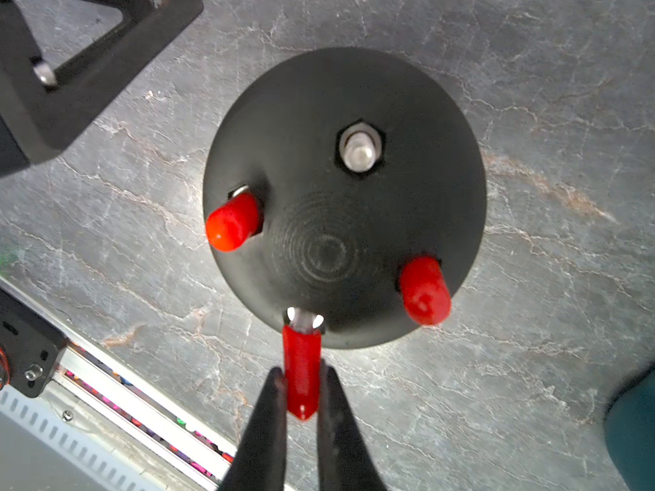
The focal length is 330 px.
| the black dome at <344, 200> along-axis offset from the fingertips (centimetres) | 2.2 |
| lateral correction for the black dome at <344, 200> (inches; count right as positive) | 0.5 |
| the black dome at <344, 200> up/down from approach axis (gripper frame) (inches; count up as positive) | 1.8 |
